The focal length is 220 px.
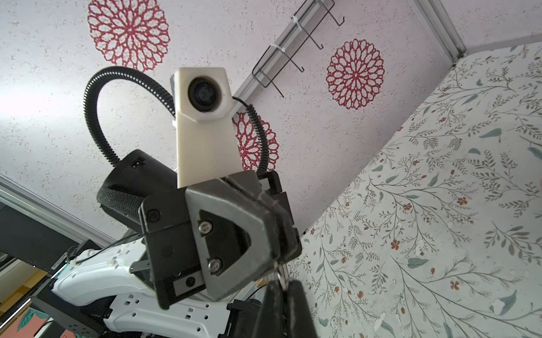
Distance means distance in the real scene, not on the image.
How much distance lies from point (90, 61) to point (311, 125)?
1.809 feet

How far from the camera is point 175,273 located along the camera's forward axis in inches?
5.79

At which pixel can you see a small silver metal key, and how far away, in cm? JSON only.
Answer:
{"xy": [281, 277], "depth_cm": 9.2}

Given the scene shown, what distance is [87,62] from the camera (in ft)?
1.773

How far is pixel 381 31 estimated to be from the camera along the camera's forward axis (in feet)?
1.907

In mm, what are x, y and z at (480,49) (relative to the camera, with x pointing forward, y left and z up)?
(531, -535, 285)

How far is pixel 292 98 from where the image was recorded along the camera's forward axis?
0.608 m

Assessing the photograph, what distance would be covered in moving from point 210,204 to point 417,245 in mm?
382

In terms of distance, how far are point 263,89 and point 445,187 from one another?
45.3 centimetres

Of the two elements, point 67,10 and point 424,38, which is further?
point 424,38

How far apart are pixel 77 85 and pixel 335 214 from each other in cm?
69.0

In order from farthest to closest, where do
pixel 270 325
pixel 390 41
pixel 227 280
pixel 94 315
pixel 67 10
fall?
pixel 390 41, pixel 67 10, pixel 94 315, pixel 227 280, pixel 270 325

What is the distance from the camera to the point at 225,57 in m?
0.564

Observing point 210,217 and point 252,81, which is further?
point 252,81

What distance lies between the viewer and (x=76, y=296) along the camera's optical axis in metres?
0.350

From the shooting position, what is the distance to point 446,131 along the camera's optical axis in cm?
44.9

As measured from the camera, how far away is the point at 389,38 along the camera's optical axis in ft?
1.931

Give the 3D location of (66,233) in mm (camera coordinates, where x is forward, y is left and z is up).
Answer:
(639, 542, -161)
